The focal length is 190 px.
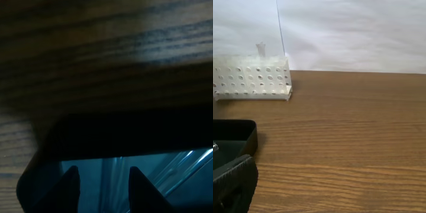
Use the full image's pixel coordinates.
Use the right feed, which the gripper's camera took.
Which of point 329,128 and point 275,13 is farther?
point 275,13

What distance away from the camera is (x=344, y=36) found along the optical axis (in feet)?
1.851

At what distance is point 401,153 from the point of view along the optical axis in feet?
1.023

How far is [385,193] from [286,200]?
0.134m

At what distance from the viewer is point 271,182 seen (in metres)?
0.289

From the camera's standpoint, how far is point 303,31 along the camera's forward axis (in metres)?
0.577

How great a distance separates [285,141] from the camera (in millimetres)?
362

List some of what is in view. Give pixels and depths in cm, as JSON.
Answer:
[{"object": "rack", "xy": [250, 78], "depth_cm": 47.0}, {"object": "tray", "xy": [226, 130], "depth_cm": 36.2}]

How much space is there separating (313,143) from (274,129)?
0.289ft

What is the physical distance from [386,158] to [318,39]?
0.412 meters

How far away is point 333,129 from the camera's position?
14.92 inches

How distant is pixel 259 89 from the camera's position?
482 mm

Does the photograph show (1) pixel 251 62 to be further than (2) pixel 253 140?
Yes

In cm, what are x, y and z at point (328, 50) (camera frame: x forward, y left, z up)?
(59.3, -2.9, 17.0)

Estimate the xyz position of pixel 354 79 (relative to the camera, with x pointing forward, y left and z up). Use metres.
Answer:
(0.568, -0.104, 0.082)

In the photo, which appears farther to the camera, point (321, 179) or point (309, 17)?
point (309, 17)

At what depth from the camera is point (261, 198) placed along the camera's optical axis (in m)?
0.270

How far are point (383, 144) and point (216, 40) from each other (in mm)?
580
